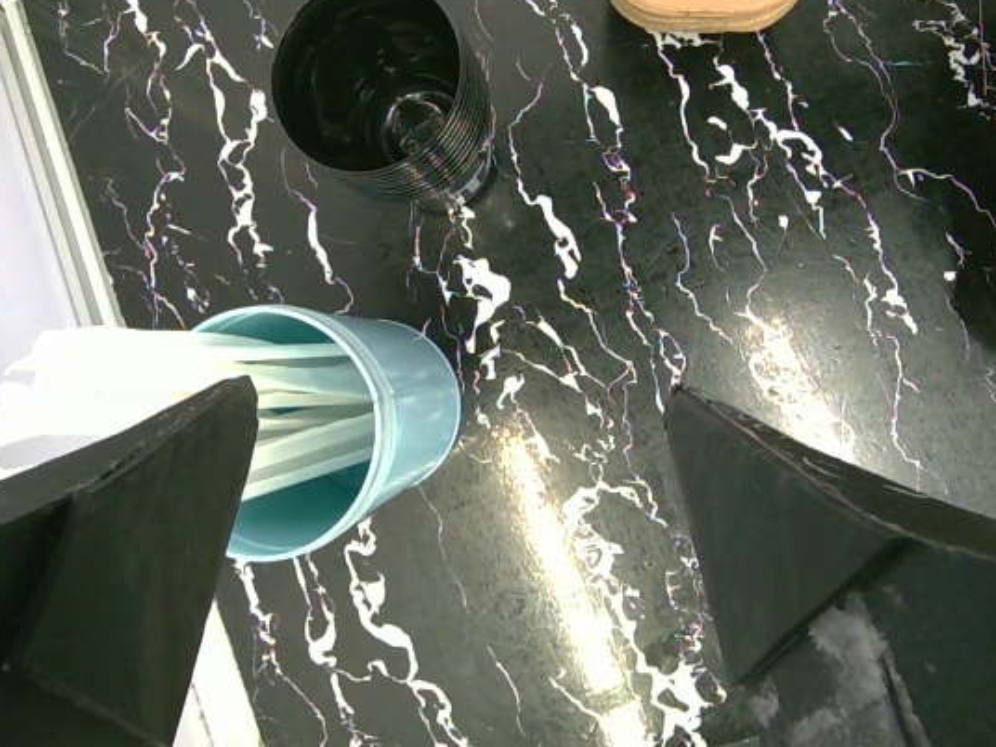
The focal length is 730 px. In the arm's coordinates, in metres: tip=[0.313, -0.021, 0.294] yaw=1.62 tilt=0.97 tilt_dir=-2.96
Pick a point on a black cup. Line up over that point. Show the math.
Black cup: at (383, 86)
Going straight down, the gripper lands at: (557, 387)
Gap right in the image ≈ -0.086 m
Gap up in the image ≈ 0.158 m
Image right, in the arm's axes = (cos(yaw), sin(yaw)) = (cos(1.62), sin(1.62)) = (-0.049, 0.999)
Image up, in the arm's axes = (-sin(yaw), cos(yaw)) = (-0.999, -0.049)
Move = gap right × image right + gap up × image up = -0.086 × (-0.049, 0.999) + 0.158 × (-0.999, -0.049) = (-0.154, -0.094) m
New position = tip + move = (0.313, -0.021) + (-0.154, -0.094) = (0.159, -0.115) m
Distance to move = √((-0.154)² + (-0.094)²) = 0.180 m
Lined up already (within 0.02 m)? 0.180 ≥ 0.02, so no
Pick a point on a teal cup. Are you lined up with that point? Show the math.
Teal cup: at (419, 406)
Going straight down, the gripper lands at: (557, 387)
Gap right in the image ≈ -0.060 m
Gap up in the image ≈ -0.009 m
Image right, in the arm's axes = (cos(yaw), sin(yaw)) = (cos(1.62), sin(1.62)) = (-0.049, 0.999)
Image up, in the arm's axes = (-sin(yaw), cos(yaw)) = (-0.999, -0.049)
Move = gap right × image right + gap up × image up = -0.060 × (-0.049, 0.999) + (-0.009) × (-0.999, -0.049) = (0.012, -0.059) m
New position = tip + move = (0.313, -0.021) + (0.012, -0.059) = (0.325, -0.080) m
Distance to move = √(0.012² + (-0.059)²) = 0.060 m
Lined up (within 0.02 m)? 0.060 ≥ 0.02, so no
